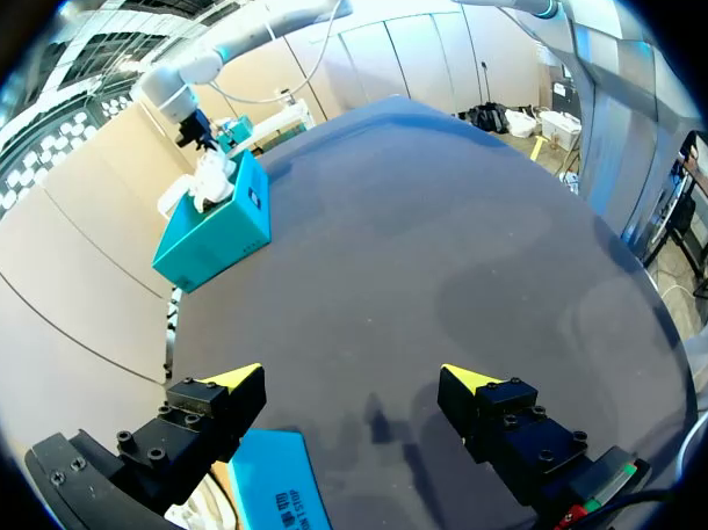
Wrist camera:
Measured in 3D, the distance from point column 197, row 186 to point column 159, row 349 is 1.690 m.
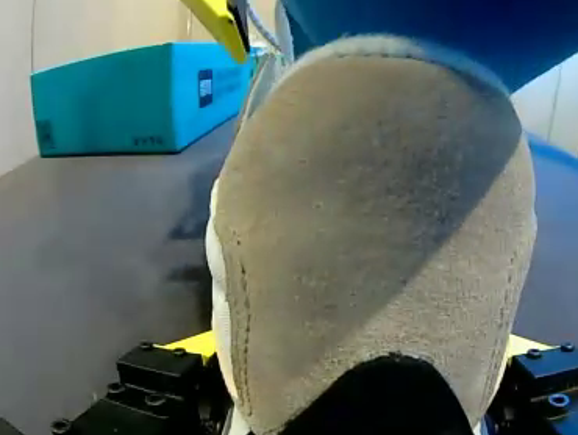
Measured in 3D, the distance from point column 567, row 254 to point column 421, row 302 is 0.226 m.
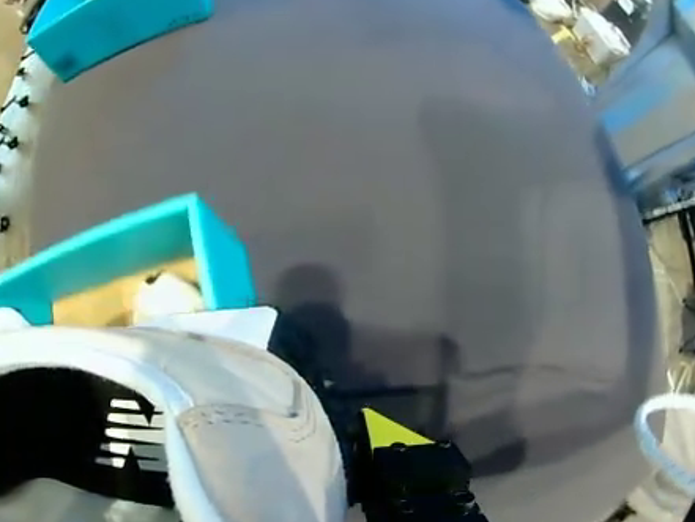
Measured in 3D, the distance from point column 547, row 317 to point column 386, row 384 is 0.228 m.
